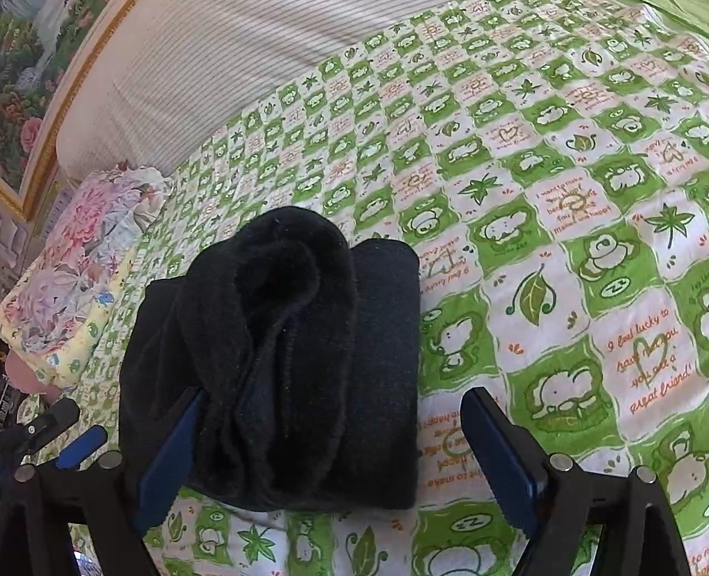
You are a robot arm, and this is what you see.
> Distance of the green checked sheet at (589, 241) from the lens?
Approximately 13.2 centimeters.
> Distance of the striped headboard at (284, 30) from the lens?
Approximately 44.0 centimeters.
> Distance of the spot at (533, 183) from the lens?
Approximately 17.5 centimeters.
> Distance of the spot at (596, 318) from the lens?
Approximately 11.2 centimeters.
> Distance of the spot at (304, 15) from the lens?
Approximately 42.0 centimeters.
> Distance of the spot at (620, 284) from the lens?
Approximately 11.1 centimeters.
